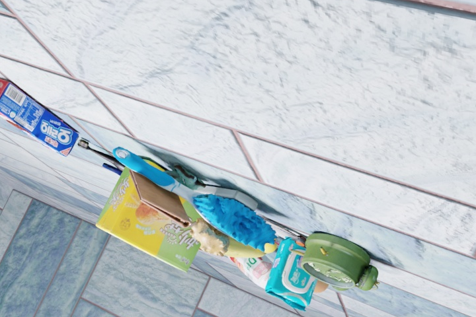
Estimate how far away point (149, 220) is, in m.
1.170
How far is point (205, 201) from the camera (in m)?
1.027
